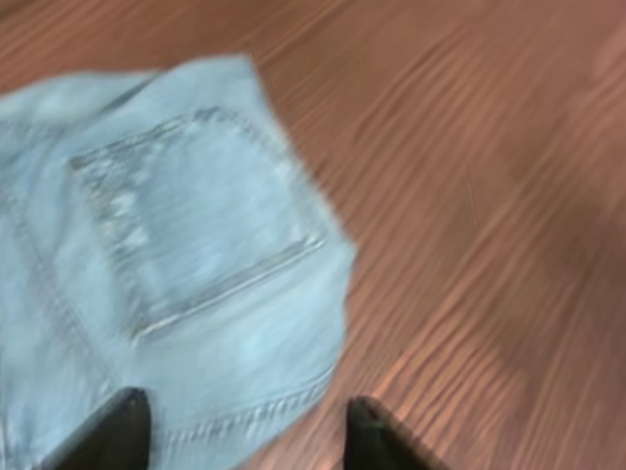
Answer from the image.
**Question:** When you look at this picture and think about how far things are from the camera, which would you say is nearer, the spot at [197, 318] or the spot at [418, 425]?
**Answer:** spot at [197, 318]

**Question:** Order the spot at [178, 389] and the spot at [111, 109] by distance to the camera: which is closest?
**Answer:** spot at [178, 389]

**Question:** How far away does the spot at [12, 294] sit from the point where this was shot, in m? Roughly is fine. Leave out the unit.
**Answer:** 0.27

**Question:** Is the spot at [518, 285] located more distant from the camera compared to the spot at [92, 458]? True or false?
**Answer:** true

